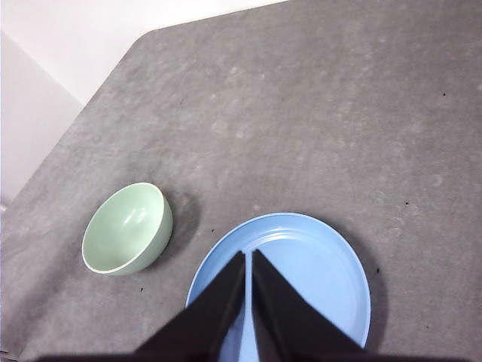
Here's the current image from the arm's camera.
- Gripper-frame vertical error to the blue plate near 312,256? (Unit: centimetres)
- Down by 14.0 cm.
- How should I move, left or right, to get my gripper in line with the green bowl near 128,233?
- Left.
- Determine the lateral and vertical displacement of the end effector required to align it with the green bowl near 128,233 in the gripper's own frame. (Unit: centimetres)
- Left by 18.3 cm, down by 19.5 cm.
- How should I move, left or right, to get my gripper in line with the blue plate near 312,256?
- Right.
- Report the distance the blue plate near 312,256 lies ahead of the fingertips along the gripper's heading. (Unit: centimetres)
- 21.1 cm.
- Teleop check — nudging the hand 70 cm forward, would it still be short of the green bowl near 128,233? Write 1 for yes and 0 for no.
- 0
